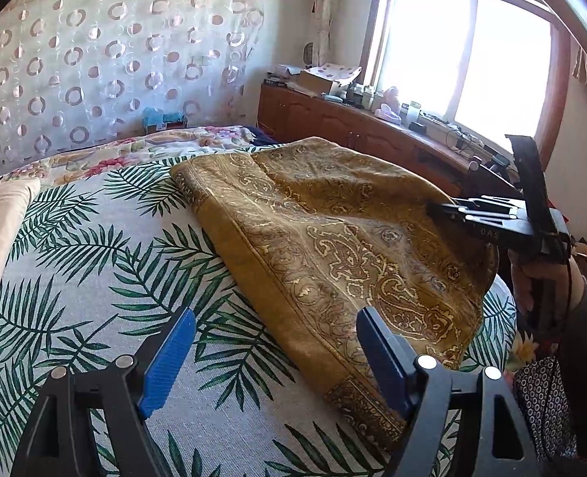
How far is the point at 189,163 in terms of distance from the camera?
27.6cm

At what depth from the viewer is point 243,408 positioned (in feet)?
0.39

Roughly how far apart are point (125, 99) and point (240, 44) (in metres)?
0.93

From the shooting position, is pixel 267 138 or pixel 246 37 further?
pixel 246 37

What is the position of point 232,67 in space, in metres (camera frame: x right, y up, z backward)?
(-0.437, 1.307, -1.579)

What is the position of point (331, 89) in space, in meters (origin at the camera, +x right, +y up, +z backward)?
(0.266, 0.979, -1.457)

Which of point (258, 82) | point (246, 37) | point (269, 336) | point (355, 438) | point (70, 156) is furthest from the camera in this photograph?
point (258, 82)

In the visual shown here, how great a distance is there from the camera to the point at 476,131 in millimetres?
1166

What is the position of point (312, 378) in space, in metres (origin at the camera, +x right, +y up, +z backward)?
(0.013, -0.082, -0.134)

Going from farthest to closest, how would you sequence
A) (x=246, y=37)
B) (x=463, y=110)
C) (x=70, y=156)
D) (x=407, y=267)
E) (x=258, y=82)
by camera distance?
(x=258, y=82) > (x=246, y=37) > (x=463, y=110) > (x=70, y=156) > (x=407, y=267)

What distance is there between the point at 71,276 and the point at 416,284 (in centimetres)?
28.4

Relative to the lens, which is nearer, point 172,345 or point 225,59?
point 172,345

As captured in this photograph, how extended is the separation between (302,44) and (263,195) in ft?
7.29

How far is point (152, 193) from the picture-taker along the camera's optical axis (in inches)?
9.98

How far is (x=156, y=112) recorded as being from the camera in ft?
4.73

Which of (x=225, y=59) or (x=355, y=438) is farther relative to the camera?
(x=225, y=59)

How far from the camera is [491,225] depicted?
0.617 feet

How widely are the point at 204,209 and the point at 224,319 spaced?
112 millimetres

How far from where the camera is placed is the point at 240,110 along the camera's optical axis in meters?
1.86

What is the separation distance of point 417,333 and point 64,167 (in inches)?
48.44

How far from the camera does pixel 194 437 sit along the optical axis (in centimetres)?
9.7

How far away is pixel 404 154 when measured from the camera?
117.9 centimetres

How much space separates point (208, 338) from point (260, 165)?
22.8 cm
